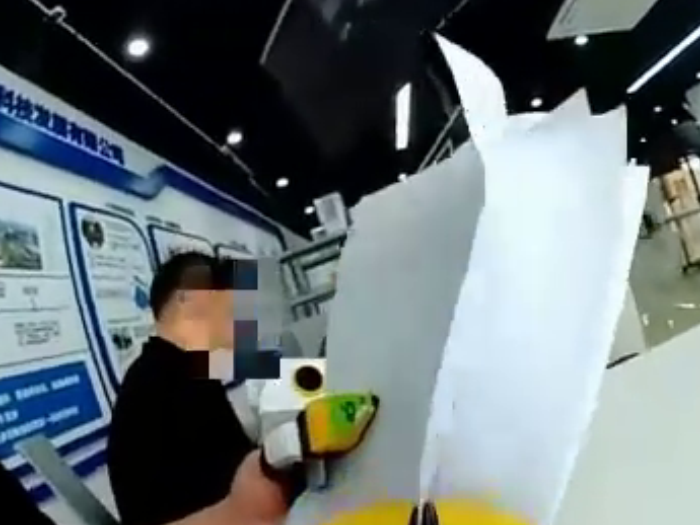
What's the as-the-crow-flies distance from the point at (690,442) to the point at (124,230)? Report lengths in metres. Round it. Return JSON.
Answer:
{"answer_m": 2.6}
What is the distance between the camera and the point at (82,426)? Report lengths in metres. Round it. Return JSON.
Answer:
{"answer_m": 1.4}
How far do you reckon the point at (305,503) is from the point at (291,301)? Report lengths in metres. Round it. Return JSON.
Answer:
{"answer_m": 4.8}
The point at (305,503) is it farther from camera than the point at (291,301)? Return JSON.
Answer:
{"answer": false}
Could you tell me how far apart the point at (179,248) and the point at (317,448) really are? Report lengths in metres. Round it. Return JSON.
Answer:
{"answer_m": 3.0}
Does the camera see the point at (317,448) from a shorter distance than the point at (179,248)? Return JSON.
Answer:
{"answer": true}
